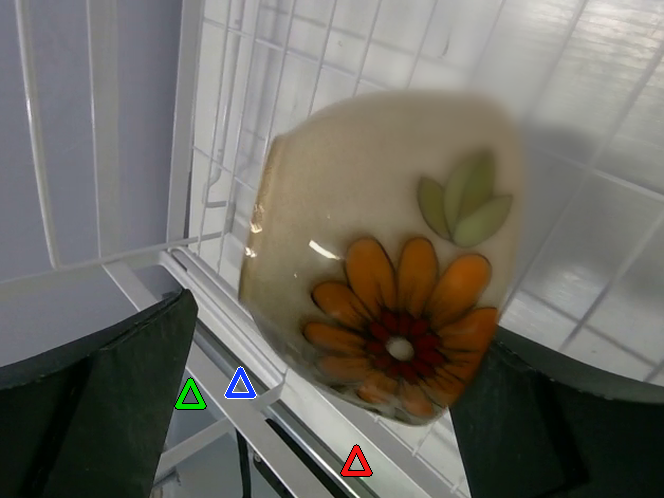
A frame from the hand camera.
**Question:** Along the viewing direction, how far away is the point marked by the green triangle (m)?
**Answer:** 0.505 m

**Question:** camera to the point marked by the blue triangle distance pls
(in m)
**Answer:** 0.412 m

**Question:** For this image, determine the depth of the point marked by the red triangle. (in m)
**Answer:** 0.327 m

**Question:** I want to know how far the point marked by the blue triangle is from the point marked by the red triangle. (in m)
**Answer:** 0.144 m

